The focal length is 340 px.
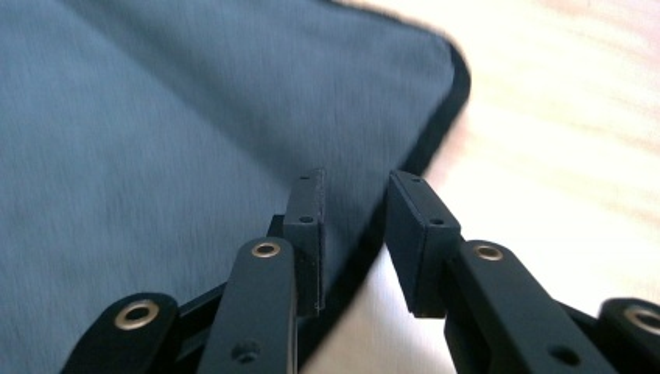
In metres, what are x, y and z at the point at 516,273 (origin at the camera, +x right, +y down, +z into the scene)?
(0.036, 0.017, 0.065)

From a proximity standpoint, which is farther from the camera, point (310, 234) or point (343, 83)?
point (343, 83)

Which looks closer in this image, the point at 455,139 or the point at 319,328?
the point at 319,328

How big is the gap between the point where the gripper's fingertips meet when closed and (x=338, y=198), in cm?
1.2

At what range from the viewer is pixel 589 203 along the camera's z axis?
0.150 metres

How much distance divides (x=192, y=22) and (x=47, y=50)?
75mm

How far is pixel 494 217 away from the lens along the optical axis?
144 mm

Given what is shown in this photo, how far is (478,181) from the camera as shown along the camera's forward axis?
15.2 cm

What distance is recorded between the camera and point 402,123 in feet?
0.452

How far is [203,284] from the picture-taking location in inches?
3.95

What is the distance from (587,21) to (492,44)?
0.075 m

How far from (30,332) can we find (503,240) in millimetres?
160

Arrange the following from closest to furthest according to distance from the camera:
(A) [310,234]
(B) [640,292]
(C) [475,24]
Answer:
(A) [310,234]
(B) [640,292]
(C) [475,24]

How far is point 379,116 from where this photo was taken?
13.8 centimetres

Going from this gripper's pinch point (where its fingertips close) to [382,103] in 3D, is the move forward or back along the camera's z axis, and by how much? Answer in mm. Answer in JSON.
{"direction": "forward", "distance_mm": 29}

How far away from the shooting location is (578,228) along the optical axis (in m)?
0.144

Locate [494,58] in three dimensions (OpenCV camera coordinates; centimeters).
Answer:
(9.5, -7.5, 19.3)

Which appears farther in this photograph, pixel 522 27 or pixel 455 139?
pixel 522 27

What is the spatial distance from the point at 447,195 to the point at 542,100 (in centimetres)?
8.6

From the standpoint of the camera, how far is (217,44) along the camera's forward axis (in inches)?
5.85

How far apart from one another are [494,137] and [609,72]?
0.313 ft

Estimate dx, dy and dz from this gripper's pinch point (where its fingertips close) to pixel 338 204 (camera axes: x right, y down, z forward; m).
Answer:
(-0.005, -0.002, 0.009)

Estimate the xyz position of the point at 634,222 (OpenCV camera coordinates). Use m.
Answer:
(0.134, 0.015, 0.147)

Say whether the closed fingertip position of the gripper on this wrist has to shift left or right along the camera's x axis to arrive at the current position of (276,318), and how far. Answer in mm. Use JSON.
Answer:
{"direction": "left", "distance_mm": 17}

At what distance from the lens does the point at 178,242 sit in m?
0.106

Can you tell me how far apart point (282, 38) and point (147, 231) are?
4.02 inches

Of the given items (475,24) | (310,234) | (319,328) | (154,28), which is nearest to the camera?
(310,234)
